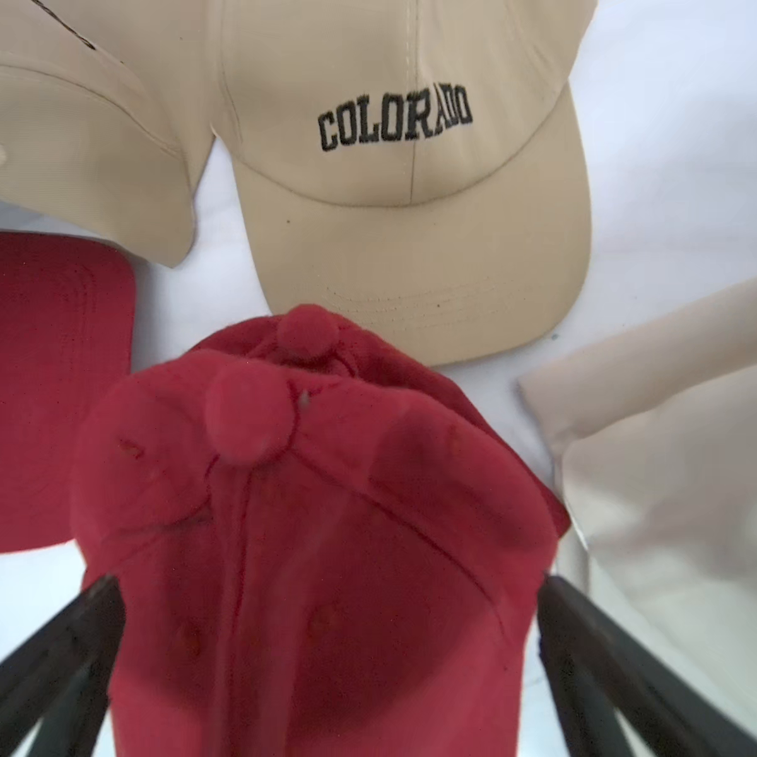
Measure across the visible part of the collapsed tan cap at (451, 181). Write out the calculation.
Physical size: about 17.5 cm
Edges: (237, 181), (586, 181)
Size in pixels = 586 - 237 = 349 px
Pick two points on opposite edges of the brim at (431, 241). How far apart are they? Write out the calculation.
Physical size: about 16.3 cm
Edges: (261, 280), (589, 206)
Size in pixels = sqrt((589 - 261)^2 + (280 - 206)^2) = 336 px
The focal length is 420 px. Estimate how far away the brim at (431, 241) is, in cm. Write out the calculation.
Depth = focal length * physical size / size in pixels = 420 * 16.3 / 336 = 20.4 cm
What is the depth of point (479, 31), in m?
0.162
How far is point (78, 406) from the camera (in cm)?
19.5
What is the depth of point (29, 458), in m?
0.198
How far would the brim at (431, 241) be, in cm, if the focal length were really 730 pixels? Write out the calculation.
Depth = focal length * physical size / size in pixels = 730 * 16.3 / 336 = 35.4 cm
